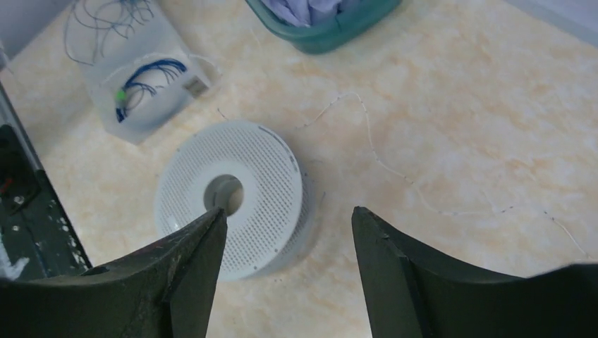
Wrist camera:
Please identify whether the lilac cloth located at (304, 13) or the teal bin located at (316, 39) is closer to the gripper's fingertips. The teal bin.
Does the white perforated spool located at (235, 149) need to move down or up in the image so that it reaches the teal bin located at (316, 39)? Up.
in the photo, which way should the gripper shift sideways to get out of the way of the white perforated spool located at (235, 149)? Right.
